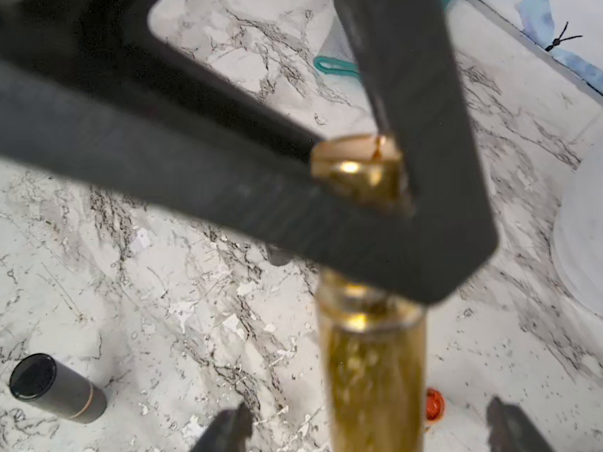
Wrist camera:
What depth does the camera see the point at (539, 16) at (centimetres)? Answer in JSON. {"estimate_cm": 47.2}
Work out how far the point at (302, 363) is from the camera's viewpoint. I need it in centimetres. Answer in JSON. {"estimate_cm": 32.5}
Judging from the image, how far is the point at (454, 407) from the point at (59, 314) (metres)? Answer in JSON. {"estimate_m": 0.259}
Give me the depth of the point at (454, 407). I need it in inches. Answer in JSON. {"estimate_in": 12.4}
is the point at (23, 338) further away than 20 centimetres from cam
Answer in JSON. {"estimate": true}
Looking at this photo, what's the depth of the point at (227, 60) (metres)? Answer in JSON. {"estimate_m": 0.434}
